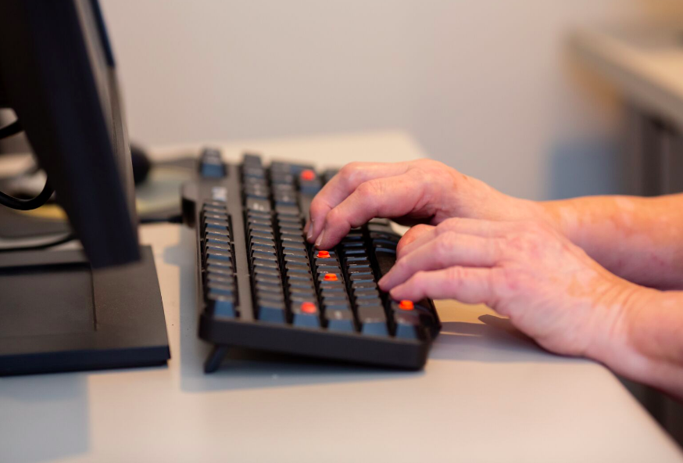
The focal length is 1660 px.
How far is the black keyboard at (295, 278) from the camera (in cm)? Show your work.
Endpoints: (197, 322), (440, 322)
True size: about 13.9 cm
Size in pixels = 440 - 197 = 243 px
Distance from the camera = focal length * true size / size in pixels = 1660 * 13.9 / 243 = 95.0 cm
